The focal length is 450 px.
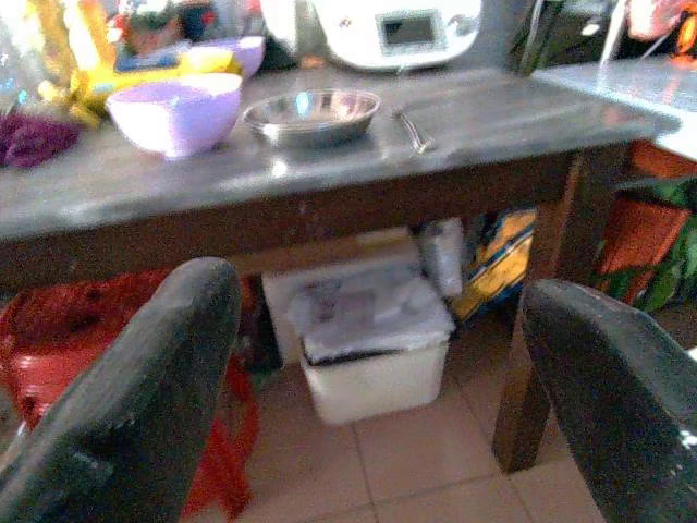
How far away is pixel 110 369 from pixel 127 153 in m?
0.522

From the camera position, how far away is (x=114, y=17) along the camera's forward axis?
0.780 meters

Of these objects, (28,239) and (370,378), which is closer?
(28,239)

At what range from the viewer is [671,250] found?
3.386 feet

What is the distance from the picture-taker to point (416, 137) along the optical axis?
0.469m

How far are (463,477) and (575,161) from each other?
68.1cm

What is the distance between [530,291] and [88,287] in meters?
0.794

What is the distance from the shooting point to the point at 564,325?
8.3 cm

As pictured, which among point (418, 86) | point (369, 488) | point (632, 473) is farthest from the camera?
point (369, 488)

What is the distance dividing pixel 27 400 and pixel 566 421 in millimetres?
827

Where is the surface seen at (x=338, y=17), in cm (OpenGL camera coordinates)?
(-2.0, 41.7, -75.3)

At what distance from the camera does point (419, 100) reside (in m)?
0.609

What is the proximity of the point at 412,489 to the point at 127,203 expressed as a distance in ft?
2.555

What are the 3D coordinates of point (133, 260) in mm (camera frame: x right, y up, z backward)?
(-228, 0, -462)

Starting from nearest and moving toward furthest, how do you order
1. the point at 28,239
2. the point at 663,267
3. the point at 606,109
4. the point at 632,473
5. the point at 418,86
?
the point at 632,473 < the point at 28,239 < the point at 606,109 < the point at 418,86 < the point at 663,267

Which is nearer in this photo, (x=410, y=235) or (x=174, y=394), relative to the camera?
(x=174, y=394)

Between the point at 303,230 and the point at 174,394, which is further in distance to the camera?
the point at 303,230

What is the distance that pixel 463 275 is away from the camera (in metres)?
1.031

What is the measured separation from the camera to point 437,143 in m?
0.456

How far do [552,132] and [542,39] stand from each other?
61.5 centimetres

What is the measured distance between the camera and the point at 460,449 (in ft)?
3.106

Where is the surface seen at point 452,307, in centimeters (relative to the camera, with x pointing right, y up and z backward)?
(25.3, -11.6, -108.9)

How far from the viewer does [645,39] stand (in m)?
0.764
